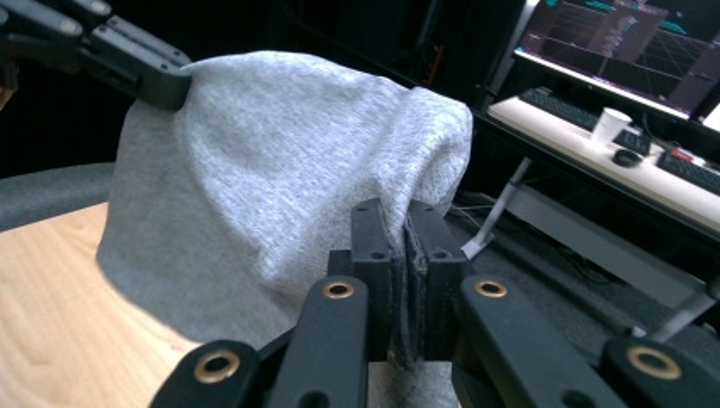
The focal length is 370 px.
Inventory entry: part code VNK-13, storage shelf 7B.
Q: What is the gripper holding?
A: It is holding a piece of soft grey fabric.
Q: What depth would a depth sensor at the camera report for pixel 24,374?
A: roughly 0.363 m
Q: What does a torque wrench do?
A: It tightens a bolt or nut to a set torque.
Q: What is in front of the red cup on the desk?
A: The cup on the desk is white, not red, and a dark computer mouse is near it.
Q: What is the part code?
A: The part code is VNK-13.
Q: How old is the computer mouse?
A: Can't tell from the photo.
